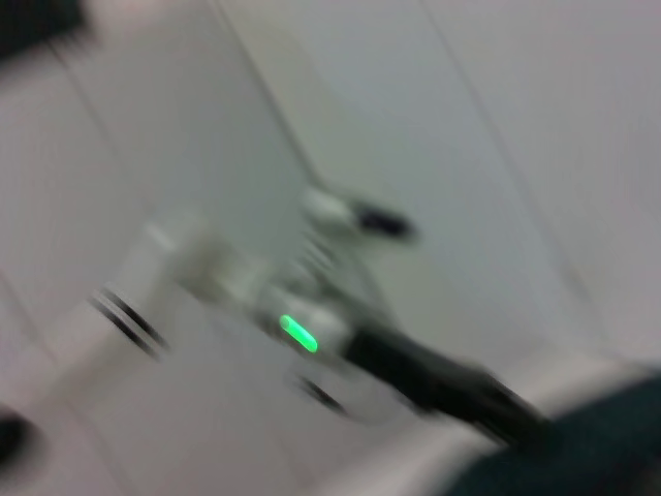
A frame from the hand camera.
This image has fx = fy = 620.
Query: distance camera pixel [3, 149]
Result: About 1139 mm.
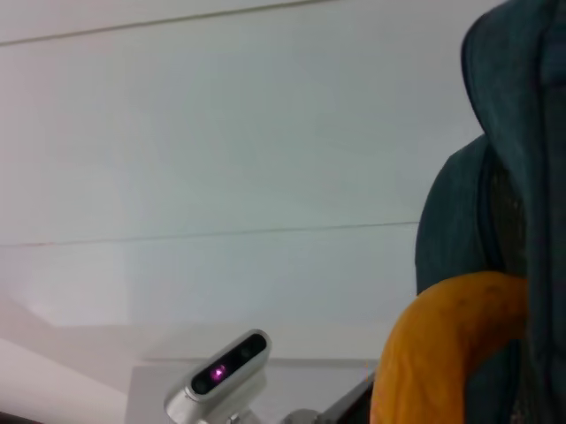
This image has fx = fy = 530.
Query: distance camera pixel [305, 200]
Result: About 611 mm.
